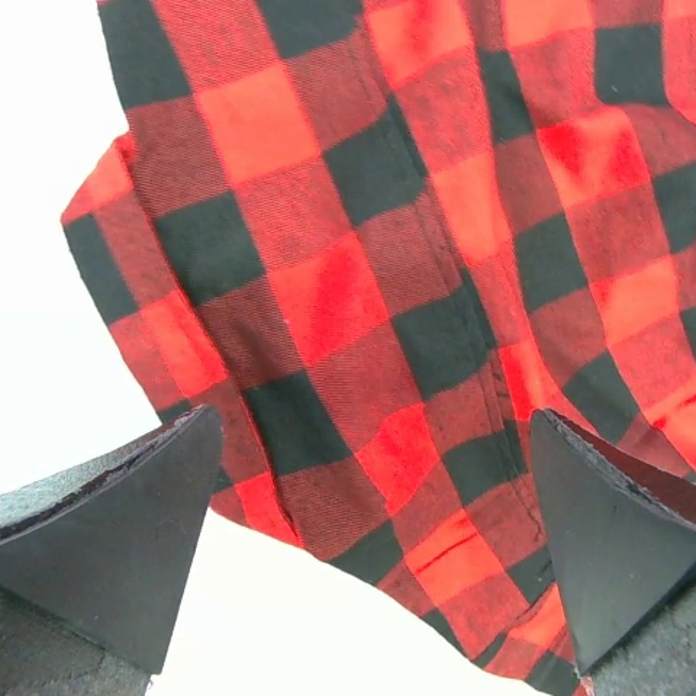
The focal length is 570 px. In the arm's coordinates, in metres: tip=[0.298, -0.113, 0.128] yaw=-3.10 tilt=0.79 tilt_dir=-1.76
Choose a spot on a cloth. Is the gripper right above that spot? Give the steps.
Cloth: at (380, 228)
Where the gripper would land: (335, 366)
Offset right in the picture ≈ 0.019 m
Offset up in the picture ≈ 0.057 m
Picture right, in the arm's axes = (cos(yaw), sin(yaw)) = (cos(-3.10), sin(-3.10)) = (-0.999, -0.042)
Picture up, in the arm's axes = (-sin(yaw), cos(yaw)) = (0.042, -0.999)
Move = offset right × picture right + offset up × picture up = 0.019 × (-0.999, -0.042) + 0.057 × (0.042, -0.999) = (-0.017, -0.058) m
New position = tip + move = (0.298, -0.113) + (-0.017, -0.058) = (0.281, -0.171) m
Length of the move = √((-0.017)² + (-0.058)²) = 0.060 m
Lined up (within 0.02 m)? 0.060 ≥ 0.02, so no
